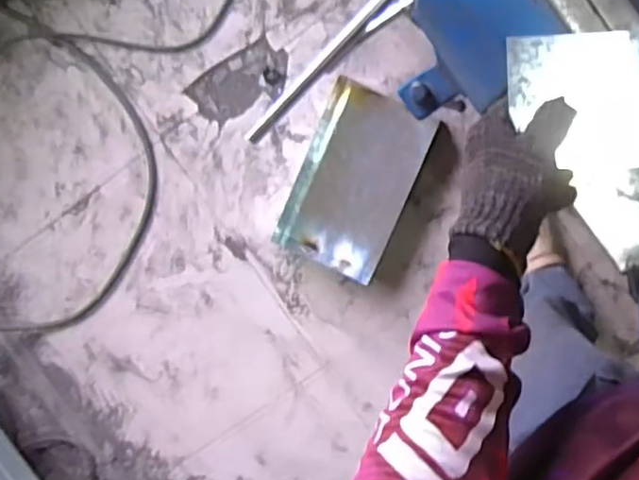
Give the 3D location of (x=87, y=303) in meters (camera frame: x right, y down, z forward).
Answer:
(-0.485, 0.133, 1.546)

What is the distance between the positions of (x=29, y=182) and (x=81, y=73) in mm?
279

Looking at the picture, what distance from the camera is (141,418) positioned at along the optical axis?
156.3cm

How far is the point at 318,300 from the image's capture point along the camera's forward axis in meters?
1.396

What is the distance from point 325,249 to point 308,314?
15.0 cm

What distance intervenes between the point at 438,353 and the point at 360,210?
0.939 metres

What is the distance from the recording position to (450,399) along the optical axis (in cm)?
38.7

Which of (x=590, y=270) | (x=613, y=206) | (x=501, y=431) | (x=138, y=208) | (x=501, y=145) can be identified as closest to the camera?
(x=501, y=431)

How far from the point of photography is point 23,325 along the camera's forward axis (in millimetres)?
1589

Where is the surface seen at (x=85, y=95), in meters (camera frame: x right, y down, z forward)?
(-0.474, -0.311, 1.458)

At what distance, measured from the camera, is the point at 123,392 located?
5.125 feet

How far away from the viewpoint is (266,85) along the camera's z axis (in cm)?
133.7

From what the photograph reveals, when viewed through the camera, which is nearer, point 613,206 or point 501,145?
point 501,145

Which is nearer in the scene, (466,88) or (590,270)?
(466,88)

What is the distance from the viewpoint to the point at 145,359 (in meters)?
1.537

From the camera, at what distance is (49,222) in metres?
1.540

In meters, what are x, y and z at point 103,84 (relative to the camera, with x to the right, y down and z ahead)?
(-0.435, -0.333, 1.441)

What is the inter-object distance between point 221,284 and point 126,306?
0.749ft

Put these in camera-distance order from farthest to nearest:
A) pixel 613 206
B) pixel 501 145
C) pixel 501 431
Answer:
pixel 613 206 → pixel 501 145 → pixel 501 431

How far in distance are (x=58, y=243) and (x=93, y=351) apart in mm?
249

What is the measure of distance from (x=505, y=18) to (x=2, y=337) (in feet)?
4.785

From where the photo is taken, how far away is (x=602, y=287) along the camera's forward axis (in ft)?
3.977

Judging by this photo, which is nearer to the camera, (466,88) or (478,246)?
(478,246)
